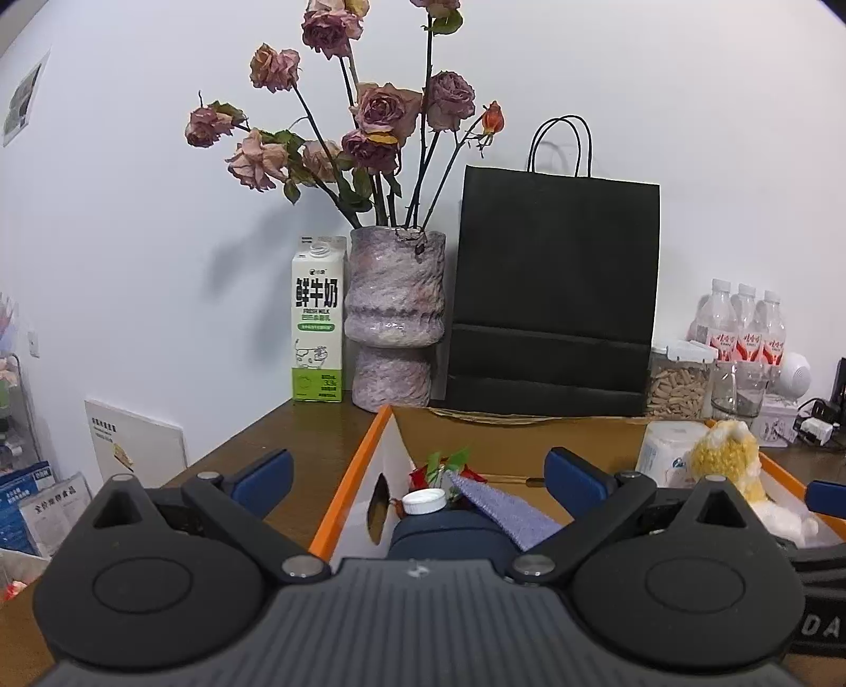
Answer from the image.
object width the box at (318, 261) = 7.2 cm
the box at (318, 261) major axis length = 23.4 cm
lens-to-white-capped bottle at (715, 318) distance = 47.9 cm
the box at (318, 261) camera distance = 51.8 cm
